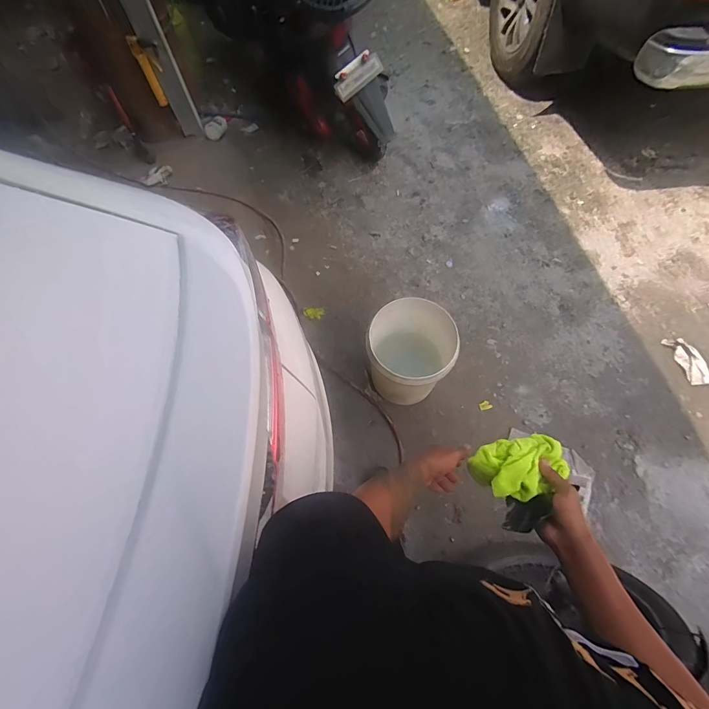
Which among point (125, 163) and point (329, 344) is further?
point (125, 163)

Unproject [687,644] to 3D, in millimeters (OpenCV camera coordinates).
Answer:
(799, 695, 881)

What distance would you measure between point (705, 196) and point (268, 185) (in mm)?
2323

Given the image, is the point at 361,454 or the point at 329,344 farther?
the point at 329,344

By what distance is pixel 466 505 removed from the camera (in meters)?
1.377

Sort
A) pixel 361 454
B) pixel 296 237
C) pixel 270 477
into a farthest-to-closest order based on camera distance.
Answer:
1. pixel 296 237
2. pixel 361 454
3. pixel 270 477

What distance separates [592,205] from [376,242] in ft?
3.834

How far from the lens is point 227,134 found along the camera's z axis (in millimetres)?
2125

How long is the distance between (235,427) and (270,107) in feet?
8.717

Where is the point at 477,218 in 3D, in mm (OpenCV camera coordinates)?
(639, -710, 1916)

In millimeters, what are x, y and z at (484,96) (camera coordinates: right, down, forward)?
(816, -1615, 2302)

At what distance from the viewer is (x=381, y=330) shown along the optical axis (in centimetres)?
147.1

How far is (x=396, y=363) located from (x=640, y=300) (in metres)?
1.233

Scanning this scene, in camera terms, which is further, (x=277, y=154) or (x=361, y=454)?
(x=277, y=154)

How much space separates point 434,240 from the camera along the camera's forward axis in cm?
187.8

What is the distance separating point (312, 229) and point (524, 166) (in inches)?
49.92

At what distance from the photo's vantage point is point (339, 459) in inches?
56.99

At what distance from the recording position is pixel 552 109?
2.232m

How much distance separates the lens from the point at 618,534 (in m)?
1.316

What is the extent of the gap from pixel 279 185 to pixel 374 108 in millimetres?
636

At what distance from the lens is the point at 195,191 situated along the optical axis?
195.6cm

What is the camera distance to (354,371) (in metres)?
1.607

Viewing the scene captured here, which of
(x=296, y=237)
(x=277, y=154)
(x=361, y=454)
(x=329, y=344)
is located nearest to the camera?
(x=361, y=454)
